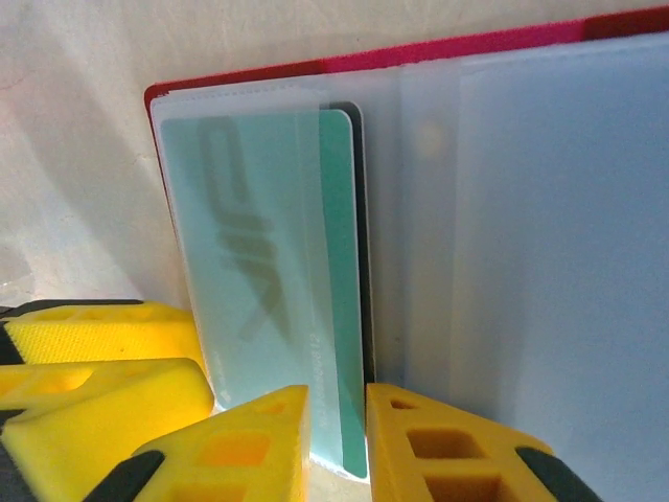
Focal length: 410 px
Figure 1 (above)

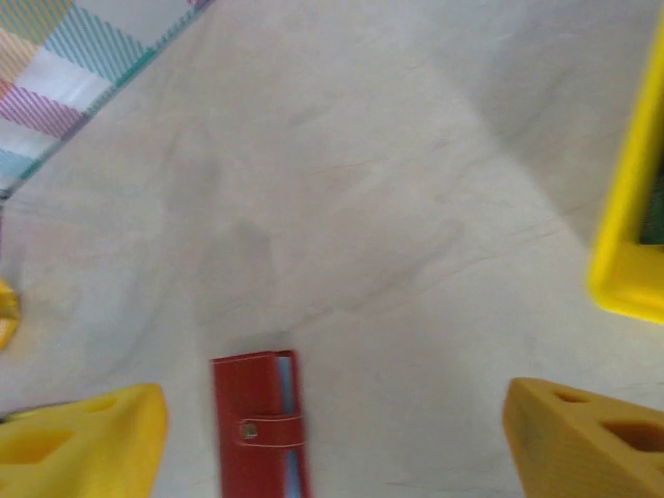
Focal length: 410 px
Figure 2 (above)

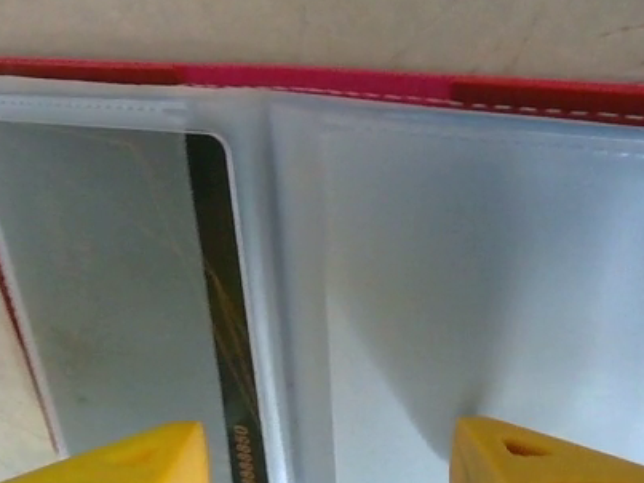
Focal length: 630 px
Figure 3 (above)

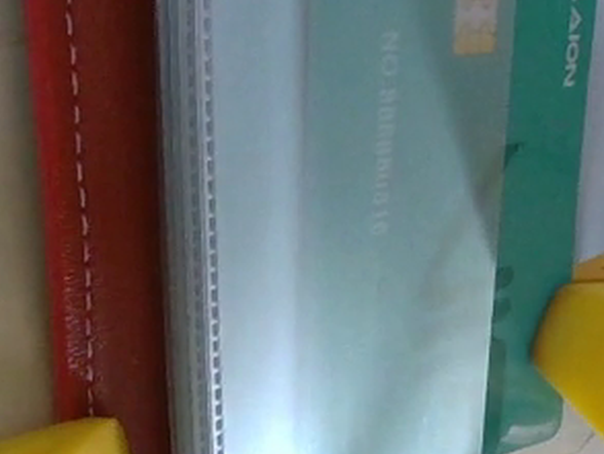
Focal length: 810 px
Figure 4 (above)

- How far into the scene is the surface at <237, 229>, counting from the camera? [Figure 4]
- approximately 8.8 cm
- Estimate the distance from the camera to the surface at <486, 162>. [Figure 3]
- approximately 7.4 cm
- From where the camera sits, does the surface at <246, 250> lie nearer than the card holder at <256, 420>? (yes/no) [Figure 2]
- no
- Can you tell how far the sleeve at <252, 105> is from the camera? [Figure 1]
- approximately 8.1 cm
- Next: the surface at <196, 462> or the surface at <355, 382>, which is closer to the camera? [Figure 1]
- the surface at <196, 462>
